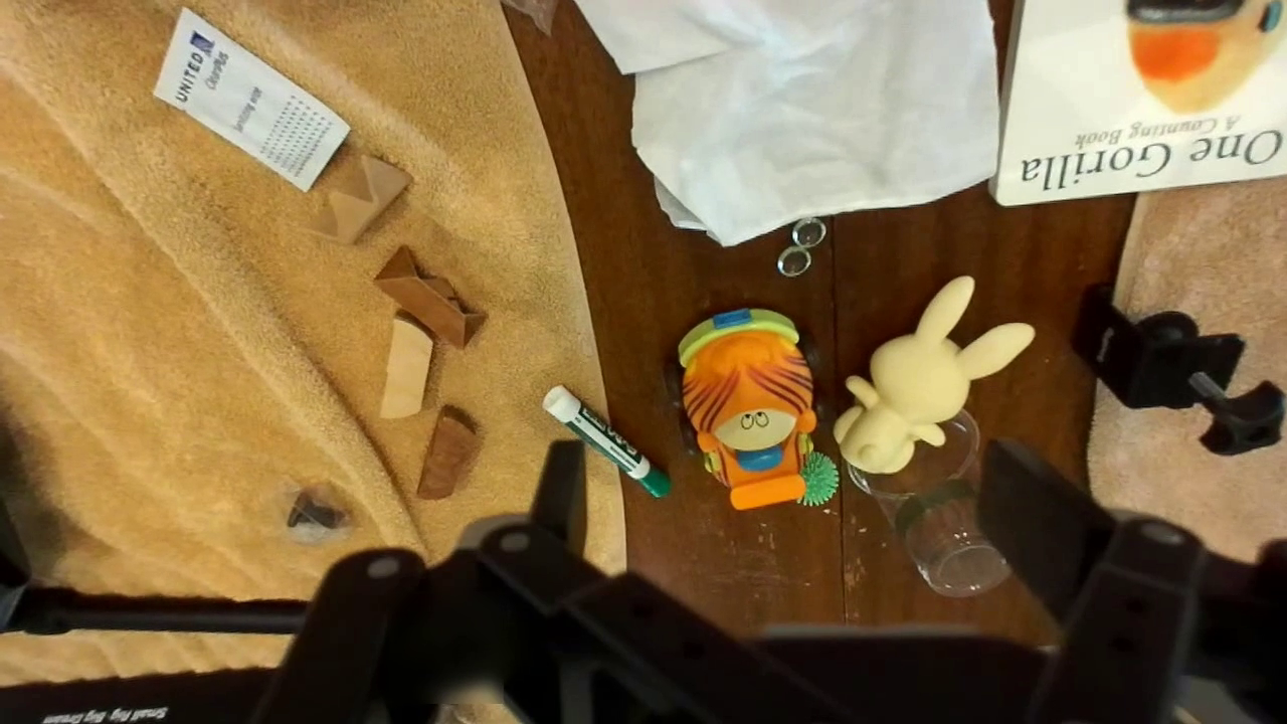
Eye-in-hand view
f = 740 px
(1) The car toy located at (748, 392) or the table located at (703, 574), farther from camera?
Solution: table
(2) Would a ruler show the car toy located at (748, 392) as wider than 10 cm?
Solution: nope
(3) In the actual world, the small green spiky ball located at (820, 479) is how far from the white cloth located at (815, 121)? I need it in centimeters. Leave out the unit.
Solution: 23.9
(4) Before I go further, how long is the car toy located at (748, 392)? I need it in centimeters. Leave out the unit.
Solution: 12.7
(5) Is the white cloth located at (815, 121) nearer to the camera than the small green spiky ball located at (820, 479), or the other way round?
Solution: white cloth
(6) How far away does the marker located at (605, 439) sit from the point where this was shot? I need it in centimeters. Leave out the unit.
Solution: 48.8
